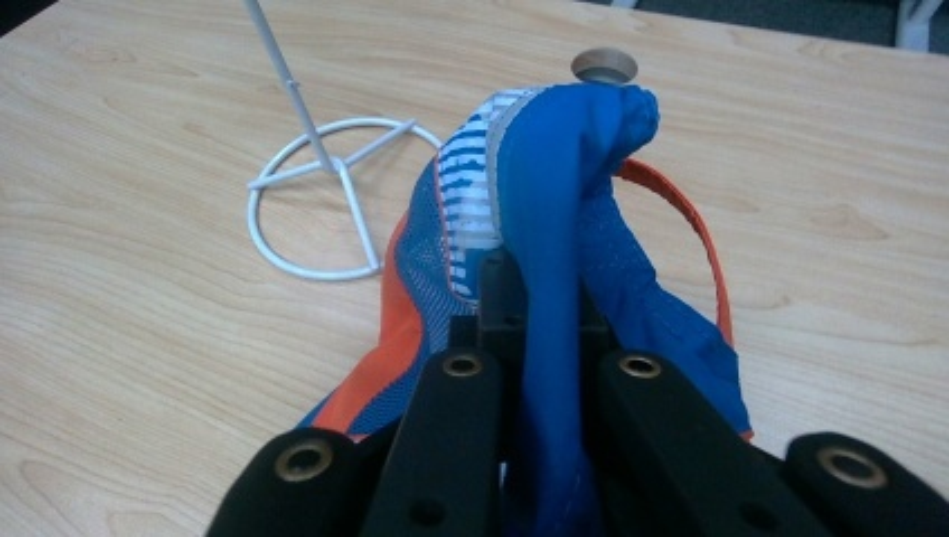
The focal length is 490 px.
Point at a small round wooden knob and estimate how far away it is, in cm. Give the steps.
Position in the image: (603, 63)
Edges: (571, 66), (636, 66)
Apparent size = 636 − 571 = 65 px
Actual size ≈ 4.9 cm
Distance from the camera = focal length × actual size / apparent size = 490 × 4.9 / 65 = 36.9 cm
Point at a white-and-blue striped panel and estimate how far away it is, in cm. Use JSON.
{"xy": [471, 191], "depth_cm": 11.4}
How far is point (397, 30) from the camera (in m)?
0.425
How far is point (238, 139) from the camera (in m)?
0.362
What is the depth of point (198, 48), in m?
0.435
